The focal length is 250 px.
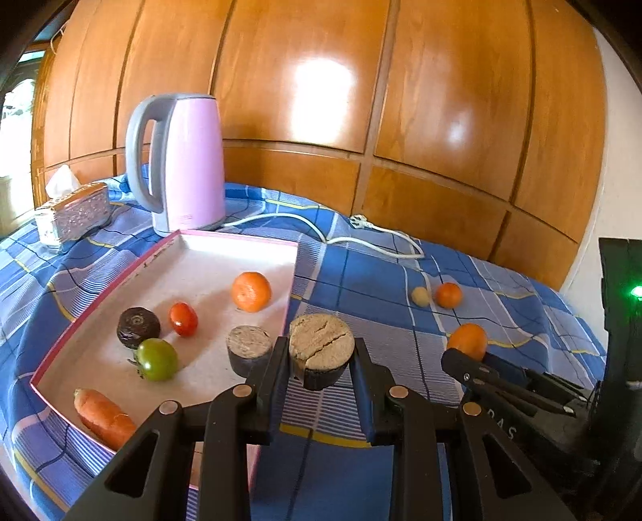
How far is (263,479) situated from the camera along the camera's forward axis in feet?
0.364

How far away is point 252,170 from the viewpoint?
520mm

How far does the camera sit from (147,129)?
18.70 inches

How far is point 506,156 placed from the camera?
16.08 inches

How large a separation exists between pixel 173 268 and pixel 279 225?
21.7 centimetres

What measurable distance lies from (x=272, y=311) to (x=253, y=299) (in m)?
0.028

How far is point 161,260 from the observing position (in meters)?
0.278

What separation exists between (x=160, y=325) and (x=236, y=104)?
1.667 feet

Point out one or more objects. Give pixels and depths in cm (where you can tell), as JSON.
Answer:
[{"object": "dark round fruit", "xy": [137, 327], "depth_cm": 16.4}, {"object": "carrot", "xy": [105, 417]}, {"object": "red tomato", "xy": [183, 319], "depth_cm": 18.6}, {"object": "silver tissue box", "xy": [76, 212]}, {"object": "pink kettle", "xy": [185, 160], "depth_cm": 30.6}, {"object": "green tomato", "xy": [157, 360], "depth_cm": 14.1}]

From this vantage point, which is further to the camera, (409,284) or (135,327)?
(409,284)

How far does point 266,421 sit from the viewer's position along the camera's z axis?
66 mm

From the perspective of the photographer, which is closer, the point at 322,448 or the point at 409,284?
the point at 322,448

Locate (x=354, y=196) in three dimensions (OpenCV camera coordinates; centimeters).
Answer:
(8.1, -18.5, 52.8)

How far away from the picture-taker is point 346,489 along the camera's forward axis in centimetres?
11.2

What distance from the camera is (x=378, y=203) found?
0.527m

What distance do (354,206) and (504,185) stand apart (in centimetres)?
39.3

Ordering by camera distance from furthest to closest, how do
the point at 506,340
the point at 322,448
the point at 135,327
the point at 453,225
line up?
the point at 453,225 > the point at 506,340 > the point at 135,327 > the point at 322,448

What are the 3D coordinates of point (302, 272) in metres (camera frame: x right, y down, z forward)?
(-0.022, -0.009, 0.334)
